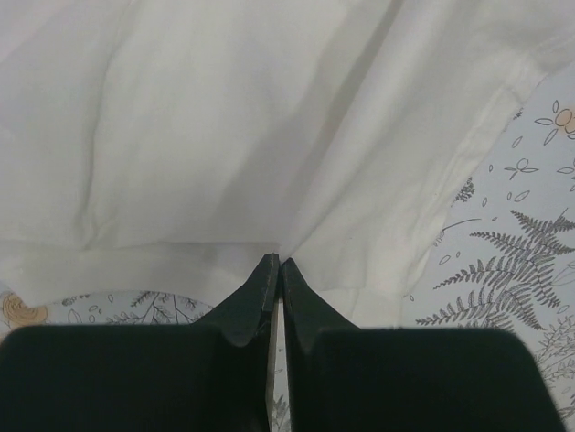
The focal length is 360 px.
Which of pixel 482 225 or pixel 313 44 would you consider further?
pixel 482 225

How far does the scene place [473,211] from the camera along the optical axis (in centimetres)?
22.1

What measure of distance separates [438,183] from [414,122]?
0.040m

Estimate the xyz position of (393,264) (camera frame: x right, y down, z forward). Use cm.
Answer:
(6.5, 3.0, 22.1)

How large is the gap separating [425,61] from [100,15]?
0.512ft

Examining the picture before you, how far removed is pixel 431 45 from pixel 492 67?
0.038m

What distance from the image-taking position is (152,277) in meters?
0.214

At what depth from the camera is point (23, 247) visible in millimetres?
193

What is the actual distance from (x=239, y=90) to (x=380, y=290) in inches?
5.78

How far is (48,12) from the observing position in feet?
0.525

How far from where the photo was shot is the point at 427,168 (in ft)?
0.662

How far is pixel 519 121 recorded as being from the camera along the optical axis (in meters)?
0.201

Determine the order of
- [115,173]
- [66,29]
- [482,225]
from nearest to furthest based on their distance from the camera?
[66,29] → [115,173] → [482,225]

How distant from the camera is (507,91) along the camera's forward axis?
0.193 meters

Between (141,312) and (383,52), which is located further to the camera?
(141,312)

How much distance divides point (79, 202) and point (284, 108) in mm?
121

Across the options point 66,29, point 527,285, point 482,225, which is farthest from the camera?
point 527,285

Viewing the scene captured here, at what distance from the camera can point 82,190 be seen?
0.190 meters

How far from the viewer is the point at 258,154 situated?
0.195 meters

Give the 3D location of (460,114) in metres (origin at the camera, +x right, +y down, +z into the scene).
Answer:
(0.093, -0.054, 0.194)

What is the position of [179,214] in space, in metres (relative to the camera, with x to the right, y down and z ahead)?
(-0.061, -0.001, 0.202)

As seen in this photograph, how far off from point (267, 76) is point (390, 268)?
0.133 meters

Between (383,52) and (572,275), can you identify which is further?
(572,275)
